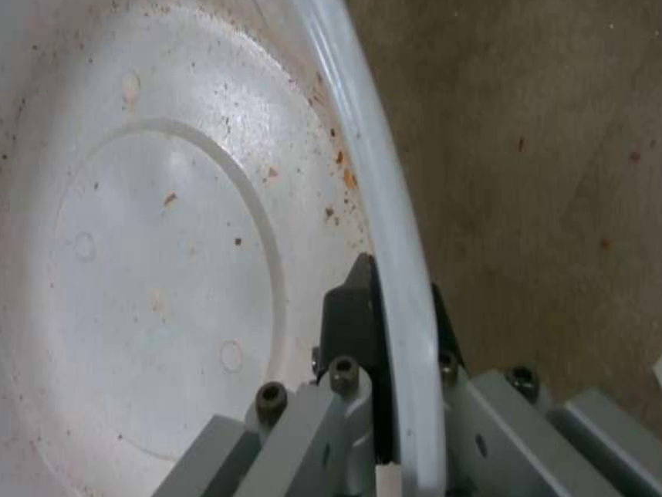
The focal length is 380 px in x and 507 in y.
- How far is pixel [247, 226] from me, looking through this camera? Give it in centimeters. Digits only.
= 16.3
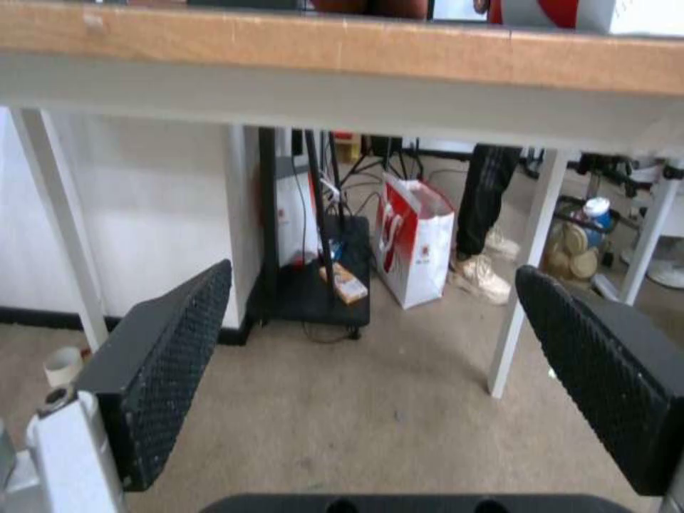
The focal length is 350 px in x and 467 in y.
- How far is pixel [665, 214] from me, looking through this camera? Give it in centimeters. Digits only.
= 131.7
